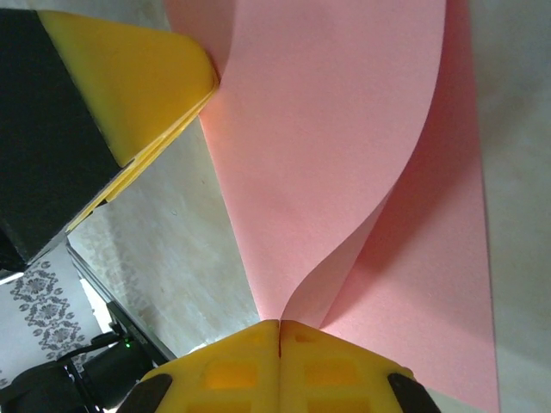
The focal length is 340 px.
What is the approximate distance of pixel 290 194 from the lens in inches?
4.56

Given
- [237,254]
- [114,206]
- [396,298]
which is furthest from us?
[114,206]

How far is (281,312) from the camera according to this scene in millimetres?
151

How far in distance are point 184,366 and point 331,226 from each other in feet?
0.198

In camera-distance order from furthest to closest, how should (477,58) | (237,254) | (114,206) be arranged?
1. (114,206)
2. (237,254)
3. (477,58)

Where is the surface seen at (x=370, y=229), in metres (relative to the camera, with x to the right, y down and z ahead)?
(0.027, 0.005, 0.097)

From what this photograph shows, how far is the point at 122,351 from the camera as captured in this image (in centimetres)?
39.3

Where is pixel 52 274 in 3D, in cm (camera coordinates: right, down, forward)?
(-40.8, 11.9, 61.4)

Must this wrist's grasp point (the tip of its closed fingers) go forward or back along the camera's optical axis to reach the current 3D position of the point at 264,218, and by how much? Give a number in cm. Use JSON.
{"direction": "forward", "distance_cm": 3.8}

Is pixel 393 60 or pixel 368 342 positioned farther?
pixel 368 342

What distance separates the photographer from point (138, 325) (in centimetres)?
40.2

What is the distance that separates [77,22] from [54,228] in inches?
1.84

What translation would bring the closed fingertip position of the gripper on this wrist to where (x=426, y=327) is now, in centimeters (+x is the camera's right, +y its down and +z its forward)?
(4.3, -0.2, 0.3)

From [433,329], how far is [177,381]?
0.071m

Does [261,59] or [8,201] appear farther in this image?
[261,59]

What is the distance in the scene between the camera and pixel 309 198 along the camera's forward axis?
0.362 ft

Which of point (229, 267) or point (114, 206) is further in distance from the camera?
point (114, 206)

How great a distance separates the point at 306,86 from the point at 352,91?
1.5 cm

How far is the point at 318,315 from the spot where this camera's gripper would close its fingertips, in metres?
0.027

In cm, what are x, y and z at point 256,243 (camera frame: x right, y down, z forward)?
(-0.8, 1.4, 14.3)

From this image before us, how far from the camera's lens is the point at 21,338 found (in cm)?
60.2

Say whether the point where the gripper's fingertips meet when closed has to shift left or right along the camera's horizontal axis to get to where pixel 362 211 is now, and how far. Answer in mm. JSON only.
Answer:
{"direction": "right", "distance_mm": 24}

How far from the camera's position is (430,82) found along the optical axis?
71 millimetres

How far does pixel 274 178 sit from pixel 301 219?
17 millimetres

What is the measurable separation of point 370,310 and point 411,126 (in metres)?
0.061

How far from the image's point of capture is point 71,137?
77 millimetres

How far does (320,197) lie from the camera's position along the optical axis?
0.348ft
